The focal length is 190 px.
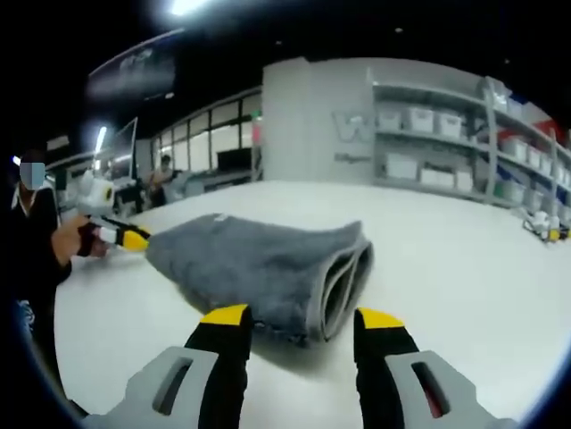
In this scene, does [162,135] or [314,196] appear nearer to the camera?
[314,196]

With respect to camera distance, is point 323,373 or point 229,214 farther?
point 229,214

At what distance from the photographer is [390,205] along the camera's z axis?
556mm

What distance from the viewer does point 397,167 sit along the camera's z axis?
6.368ft

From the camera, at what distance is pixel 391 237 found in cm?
31.6

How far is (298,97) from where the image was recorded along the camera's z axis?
2.373m

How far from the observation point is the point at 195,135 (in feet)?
12.958

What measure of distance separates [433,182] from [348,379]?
7.858 feet

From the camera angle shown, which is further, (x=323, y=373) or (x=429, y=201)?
(x=429, y=201)

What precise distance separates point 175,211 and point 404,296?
2.166 ft

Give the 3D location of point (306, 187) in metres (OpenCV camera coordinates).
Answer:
(0.039, -0.170, 0.892)

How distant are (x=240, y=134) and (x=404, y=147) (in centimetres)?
314.6

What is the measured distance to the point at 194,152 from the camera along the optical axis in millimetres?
4104

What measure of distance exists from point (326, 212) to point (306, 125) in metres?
2.448

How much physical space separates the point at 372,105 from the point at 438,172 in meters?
1.098

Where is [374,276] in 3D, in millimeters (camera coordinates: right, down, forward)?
(92, 65, 209)

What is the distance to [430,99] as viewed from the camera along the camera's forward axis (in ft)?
4.980

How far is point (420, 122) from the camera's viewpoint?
4.716ft

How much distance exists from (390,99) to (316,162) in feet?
4.711

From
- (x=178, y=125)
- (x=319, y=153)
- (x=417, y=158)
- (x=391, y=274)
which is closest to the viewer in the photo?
(x=391, y=274)

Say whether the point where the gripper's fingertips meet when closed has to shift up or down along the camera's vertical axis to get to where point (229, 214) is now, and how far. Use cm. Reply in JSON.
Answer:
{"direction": "up", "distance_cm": 7.9}

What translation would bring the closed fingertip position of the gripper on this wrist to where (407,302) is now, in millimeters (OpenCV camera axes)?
(100, 26, 31)

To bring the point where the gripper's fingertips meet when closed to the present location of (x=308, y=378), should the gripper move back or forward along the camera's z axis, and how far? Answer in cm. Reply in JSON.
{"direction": "back", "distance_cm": 3.1}

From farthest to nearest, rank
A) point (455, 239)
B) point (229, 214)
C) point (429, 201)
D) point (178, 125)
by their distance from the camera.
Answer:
point (178, 125)
point (429, 201)
point (229, 214)
point (455, 239)

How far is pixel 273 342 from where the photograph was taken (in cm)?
12.8

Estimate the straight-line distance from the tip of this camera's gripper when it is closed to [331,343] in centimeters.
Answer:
4.2

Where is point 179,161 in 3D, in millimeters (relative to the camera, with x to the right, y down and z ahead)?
(-3341, -1736, 4357)
